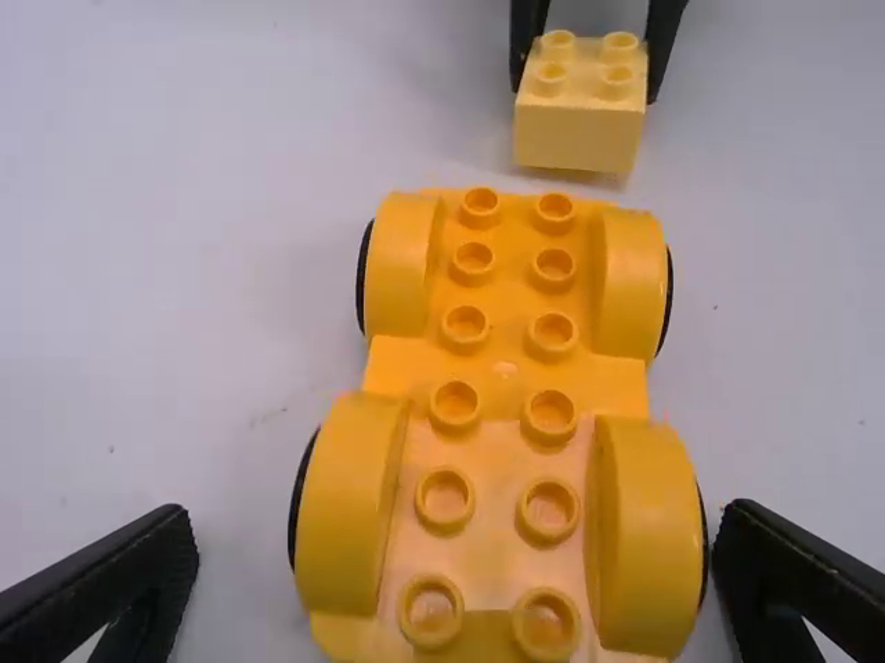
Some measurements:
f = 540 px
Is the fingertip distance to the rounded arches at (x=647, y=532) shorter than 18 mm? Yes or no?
No.
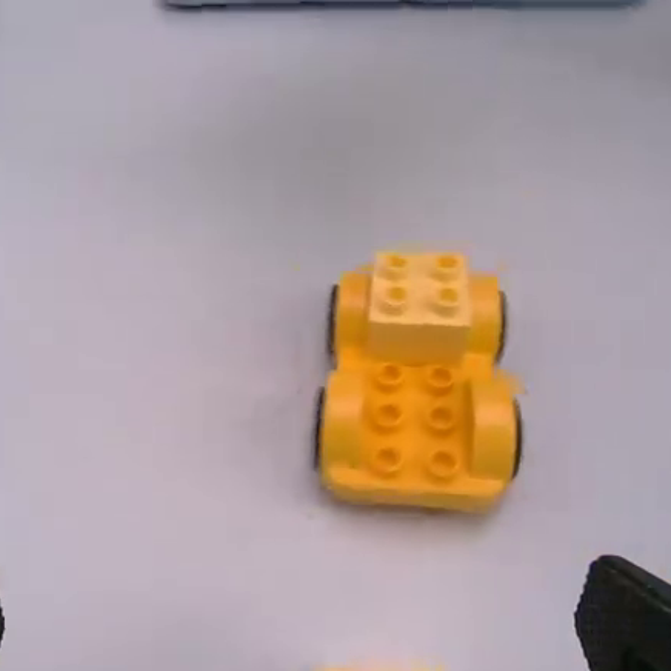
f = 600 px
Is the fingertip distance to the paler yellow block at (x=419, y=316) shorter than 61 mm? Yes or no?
No.
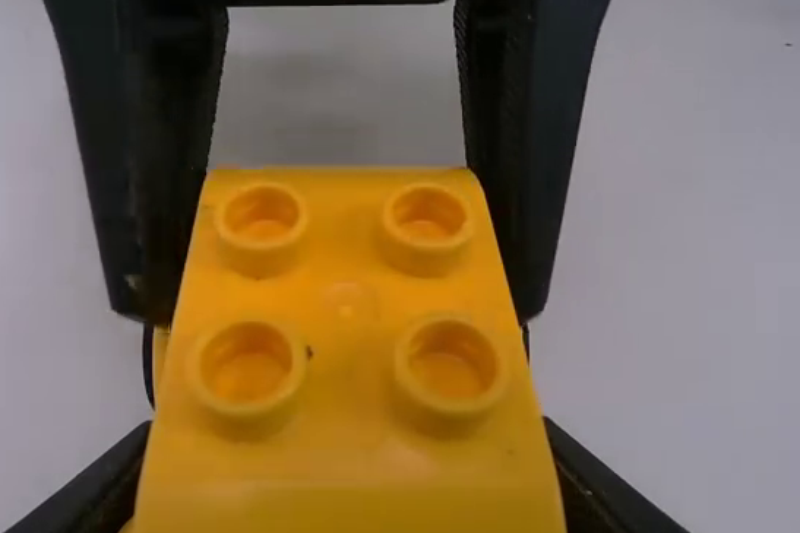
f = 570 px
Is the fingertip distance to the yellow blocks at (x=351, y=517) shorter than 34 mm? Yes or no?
No.
